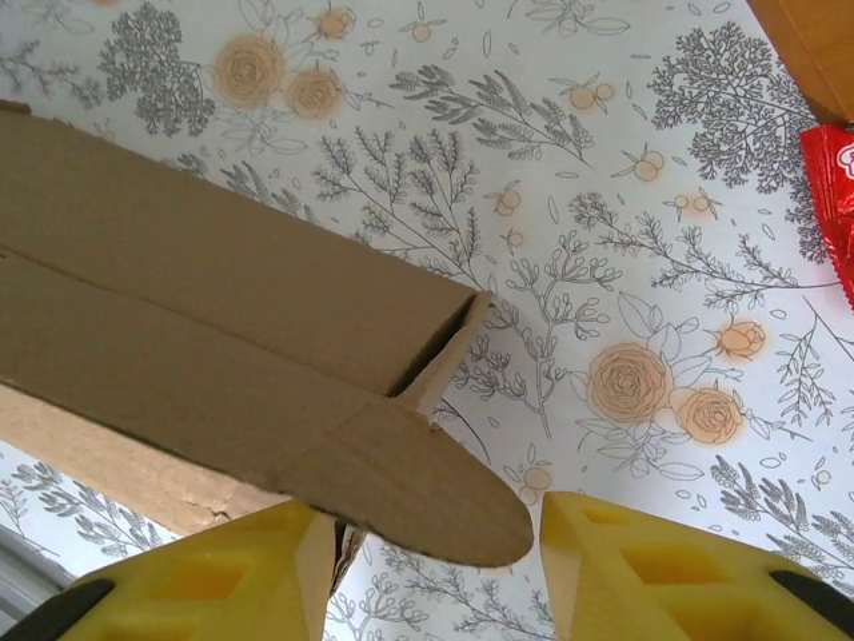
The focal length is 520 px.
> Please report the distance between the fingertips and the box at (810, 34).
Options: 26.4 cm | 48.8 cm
26.4 cm
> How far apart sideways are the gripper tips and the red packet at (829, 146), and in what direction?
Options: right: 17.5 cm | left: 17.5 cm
right: 17.5 cm
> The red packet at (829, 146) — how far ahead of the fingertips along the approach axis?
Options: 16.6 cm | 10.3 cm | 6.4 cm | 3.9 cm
16.6 cm
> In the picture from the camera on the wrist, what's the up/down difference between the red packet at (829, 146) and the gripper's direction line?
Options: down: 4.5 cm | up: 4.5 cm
up: 4.5 cm
